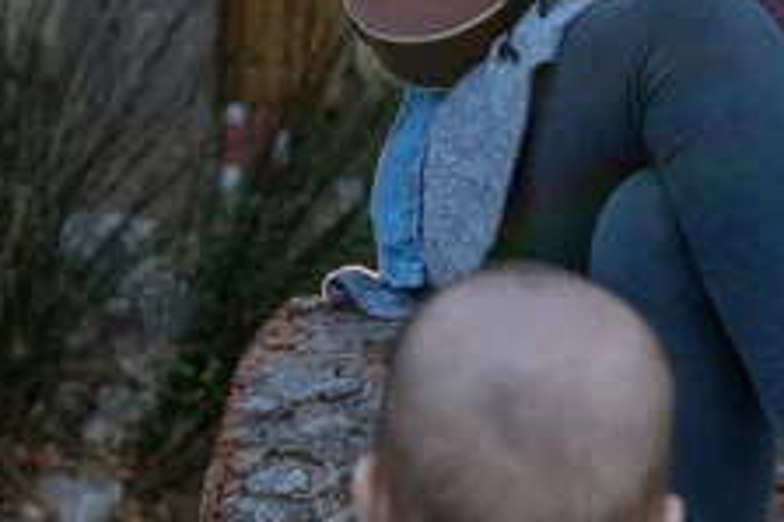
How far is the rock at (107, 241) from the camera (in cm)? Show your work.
Edge pixels: (61, 235), (155, 248)
True size: about 20.5 cm
Size in pixels = sqrt((155 - 61)^2 + (248 - 235)^2) = 95 px
Focal length: about 3210 px
Depth = focal length * true size / size in pixels = 3210 * 20.5 / 95 = 692.7 cm
